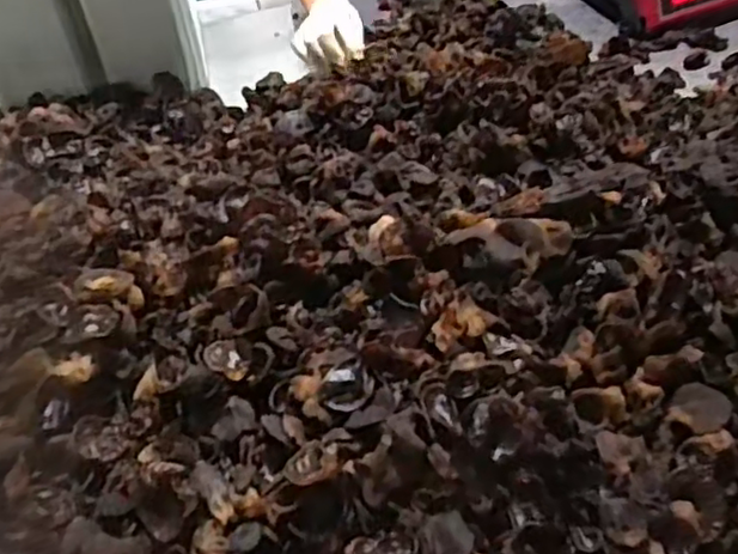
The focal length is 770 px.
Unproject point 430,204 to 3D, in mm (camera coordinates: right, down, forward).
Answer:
(59, -71, 743)

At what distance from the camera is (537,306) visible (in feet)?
1.99

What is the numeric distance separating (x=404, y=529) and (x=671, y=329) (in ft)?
0.87

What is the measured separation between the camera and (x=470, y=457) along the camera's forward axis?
0.54 meters

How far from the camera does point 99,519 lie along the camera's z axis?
57.1cm

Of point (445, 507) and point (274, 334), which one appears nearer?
point (445, 507)

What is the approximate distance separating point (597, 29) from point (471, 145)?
0.44m

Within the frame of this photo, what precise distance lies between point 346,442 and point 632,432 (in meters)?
0.21

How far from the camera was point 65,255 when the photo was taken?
2.174ft

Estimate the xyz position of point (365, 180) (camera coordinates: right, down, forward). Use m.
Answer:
(-0.003, -0.098, 0.773)

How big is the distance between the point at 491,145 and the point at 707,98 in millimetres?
265

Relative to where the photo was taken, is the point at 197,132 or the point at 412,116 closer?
the point at 412,116

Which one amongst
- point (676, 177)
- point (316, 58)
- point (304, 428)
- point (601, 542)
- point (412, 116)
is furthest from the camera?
point (316, 58)

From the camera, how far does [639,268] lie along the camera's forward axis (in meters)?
0.62

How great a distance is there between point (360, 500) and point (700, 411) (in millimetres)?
257

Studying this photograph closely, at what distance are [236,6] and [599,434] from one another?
1473mm

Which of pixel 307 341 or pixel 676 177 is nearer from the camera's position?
pixel 307 341

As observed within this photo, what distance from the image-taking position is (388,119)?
80.3 centimetres

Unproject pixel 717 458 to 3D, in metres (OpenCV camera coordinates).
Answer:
(0.248, 0.128, 0.558)

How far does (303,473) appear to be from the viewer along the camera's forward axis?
21.55 inches

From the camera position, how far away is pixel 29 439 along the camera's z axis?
0.59 metres

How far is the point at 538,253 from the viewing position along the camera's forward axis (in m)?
0.62

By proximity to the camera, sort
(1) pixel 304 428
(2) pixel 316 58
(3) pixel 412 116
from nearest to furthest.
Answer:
(1) pixel 304 428 → (3) pixel 412 116 → (2) pixel 316 58
